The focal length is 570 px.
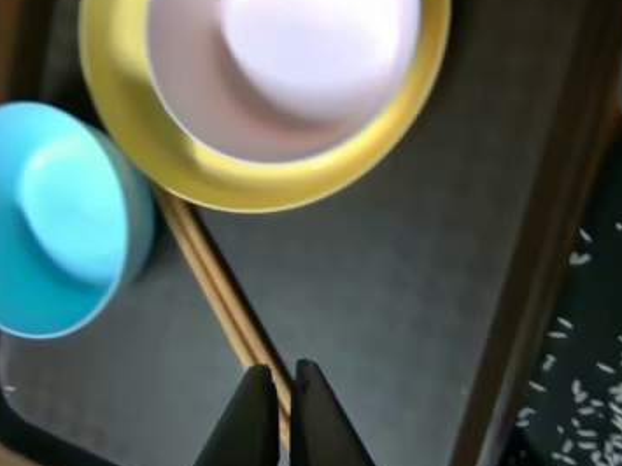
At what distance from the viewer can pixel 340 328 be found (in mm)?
291

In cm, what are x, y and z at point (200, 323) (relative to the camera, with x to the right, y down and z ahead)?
(-6.1, 4.9, 31.1)

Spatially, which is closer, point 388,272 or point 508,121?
point 508,121

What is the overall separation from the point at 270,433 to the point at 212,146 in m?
0.195

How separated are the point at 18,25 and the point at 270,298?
0.727 ft

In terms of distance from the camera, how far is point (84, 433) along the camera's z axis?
340 millimetres

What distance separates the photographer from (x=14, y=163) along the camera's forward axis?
310 millimetres

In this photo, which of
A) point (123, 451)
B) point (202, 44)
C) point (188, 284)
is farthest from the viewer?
point (123, 451)

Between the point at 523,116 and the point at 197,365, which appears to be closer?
the point at 523,116

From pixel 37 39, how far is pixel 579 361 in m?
0.333

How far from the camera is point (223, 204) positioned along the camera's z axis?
0.280 meters

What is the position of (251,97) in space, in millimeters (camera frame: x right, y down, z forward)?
(-31, -69, 284)

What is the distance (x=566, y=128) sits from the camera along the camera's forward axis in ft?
0.836

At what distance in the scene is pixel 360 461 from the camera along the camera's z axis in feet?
0.211

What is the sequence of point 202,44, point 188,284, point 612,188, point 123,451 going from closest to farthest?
point 612,188, point 202,44, point 188,284, point 123,451

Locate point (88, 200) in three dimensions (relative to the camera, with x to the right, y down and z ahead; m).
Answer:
(-0.127, -0.018, 0.316)

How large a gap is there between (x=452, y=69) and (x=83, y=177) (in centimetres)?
20.6

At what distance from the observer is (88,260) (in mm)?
322

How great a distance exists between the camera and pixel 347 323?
0.953ft

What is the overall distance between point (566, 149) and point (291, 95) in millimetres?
128

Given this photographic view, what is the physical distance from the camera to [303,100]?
0.913 ft

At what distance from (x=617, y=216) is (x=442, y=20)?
0.114 meters

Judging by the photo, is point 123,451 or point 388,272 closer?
point 388,272
